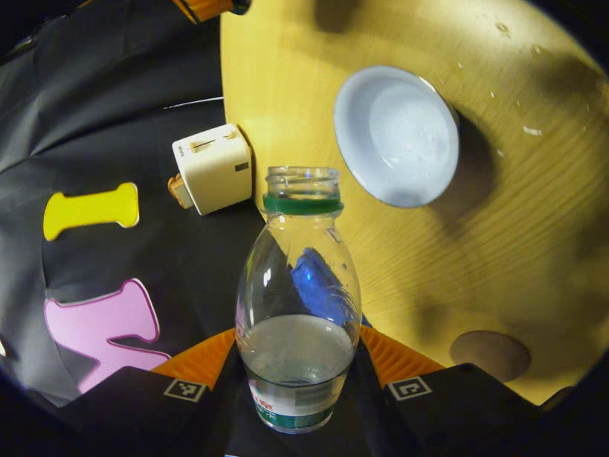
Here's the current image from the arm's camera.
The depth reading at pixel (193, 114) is 72.5 centimeters.
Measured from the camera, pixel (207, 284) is 43.6 centimeters away.
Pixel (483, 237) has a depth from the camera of 12.5 centimeters.
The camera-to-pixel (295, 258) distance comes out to 9.2 centimeters.
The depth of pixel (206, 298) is 41.7 centimeters.
